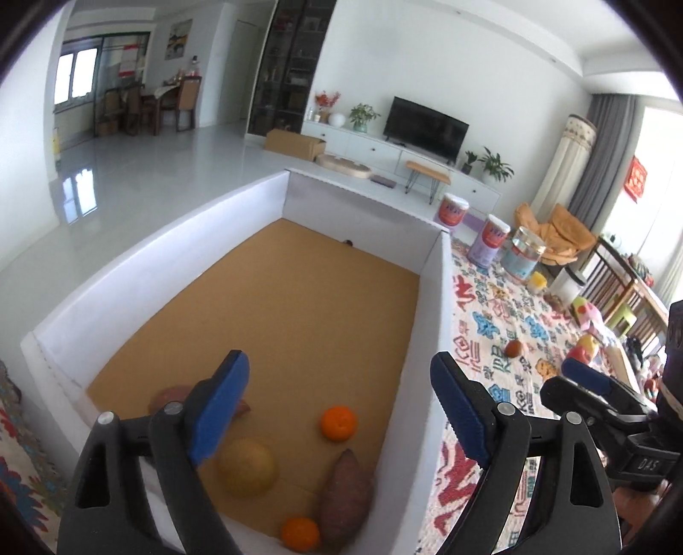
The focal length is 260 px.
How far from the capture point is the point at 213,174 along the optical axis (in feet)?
6.425

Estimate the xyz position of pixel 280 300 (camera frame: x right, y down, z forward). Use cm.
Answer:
(-7.3, 2.2, 32.9)

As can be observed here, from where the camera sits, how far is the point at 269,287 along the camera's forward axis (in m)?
0.342

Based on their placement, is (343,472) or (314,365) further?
(314,365)

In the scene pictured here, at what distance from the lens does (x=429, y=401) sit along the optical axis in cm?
17.5

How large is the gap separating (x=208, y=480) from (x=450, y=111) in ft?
10.381

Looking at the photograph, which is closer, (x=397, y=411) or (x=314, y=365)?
(x=397, y=411)

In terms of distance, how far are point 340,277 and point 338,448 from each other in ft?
0.804

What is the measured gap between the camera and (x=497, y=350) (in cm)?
36.7

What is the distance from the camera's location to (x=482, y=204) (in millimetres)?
2518

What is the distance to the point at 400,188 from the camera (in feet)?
8.478

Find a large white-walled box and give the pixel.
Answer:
[427,324]

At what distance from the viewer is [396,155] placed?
2565mm

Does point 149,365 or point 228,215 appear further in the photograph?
point 228,215

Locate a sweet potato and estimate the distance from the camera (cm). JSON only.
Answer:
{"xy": [345, 495], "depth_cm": 15.0}

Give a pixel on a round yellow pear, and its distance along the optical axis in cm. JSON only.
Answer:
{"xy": [247, 467], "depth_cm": 15.3}

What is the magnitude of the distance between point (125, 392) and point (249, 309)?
179 millimetres

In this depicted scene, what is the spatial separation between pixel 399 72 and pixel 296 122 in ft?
4.413

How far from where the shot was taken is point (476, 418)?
6.4 centimetres

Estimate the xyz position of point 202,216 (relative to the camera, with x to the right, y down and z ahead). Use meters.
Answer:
(-0.161, -0.078, 0.275)
